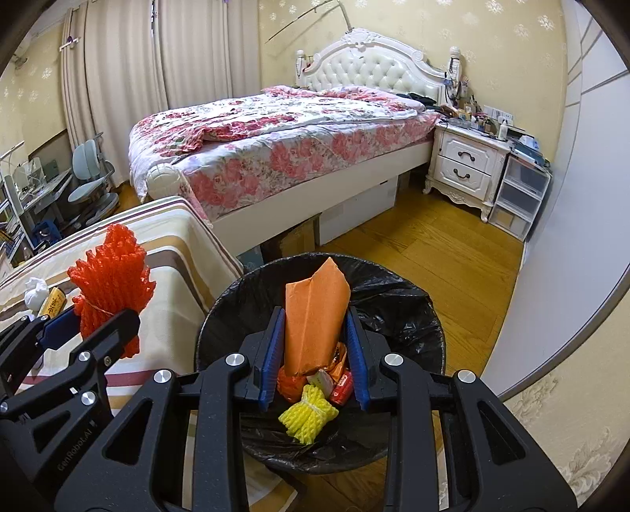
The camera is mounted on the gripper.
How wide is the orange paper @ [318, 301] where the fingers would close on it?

27 millimetres

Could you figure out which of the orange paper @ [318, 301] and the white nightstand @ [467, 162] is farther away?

the white nightstand

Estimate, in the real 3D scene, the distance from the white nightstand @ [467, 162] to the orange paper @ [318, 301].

1637 millimetres

